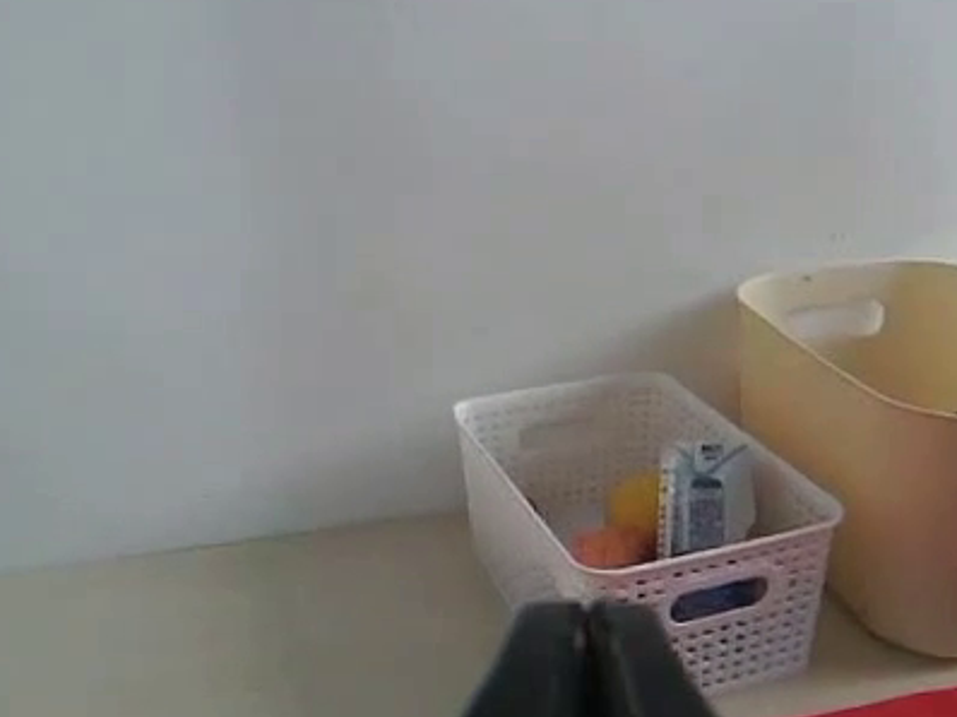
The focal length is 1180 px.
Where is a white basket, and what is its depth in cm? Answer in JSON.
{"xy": [556, 443], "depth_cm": 74.0}
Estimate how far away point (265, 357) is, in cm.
69.1
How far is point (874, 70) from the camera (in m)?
0.729
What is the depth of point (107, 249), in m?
0.642
